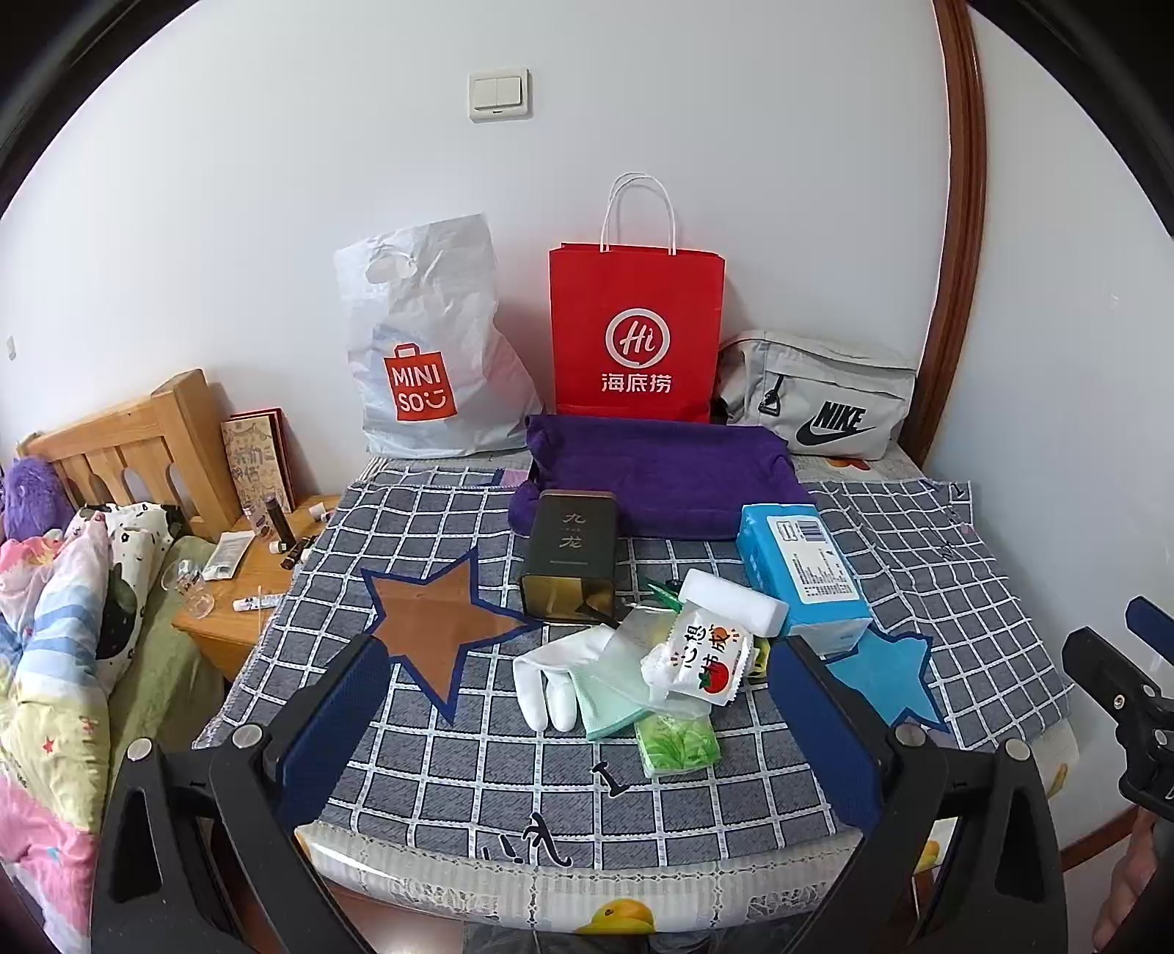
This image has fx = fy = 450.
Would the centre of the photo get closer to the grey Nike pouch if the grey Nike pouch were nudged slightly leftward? yes
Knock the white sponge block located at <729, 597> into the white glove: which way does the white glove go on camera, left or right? left
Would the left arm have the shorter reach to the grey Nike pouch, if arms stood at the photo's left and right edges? no
